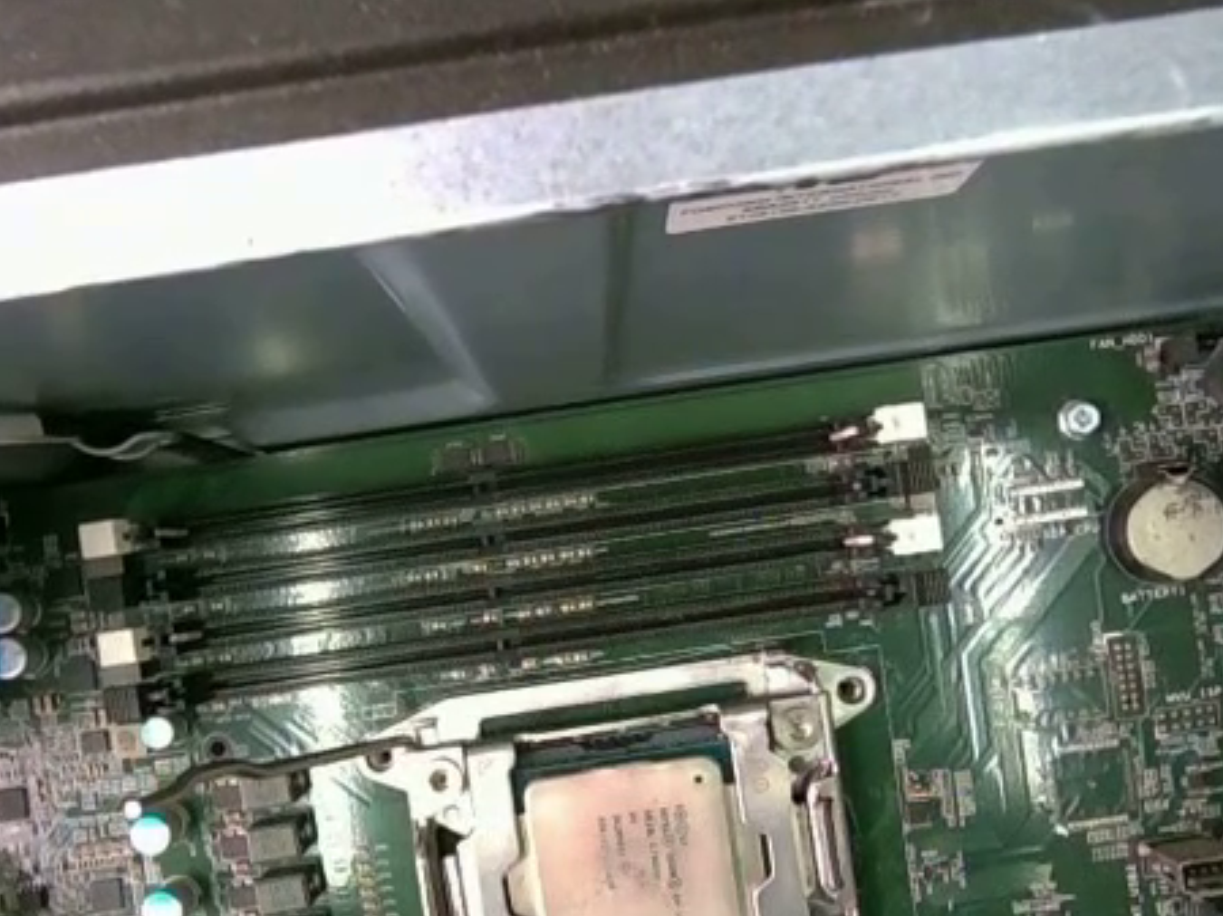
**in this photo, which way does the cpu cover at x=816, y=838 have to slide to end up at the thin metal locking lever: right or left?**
left

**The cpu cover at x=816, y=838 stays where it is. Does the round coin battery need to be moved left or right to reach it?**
left

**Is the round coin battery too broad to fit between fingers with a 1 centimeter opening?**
yes

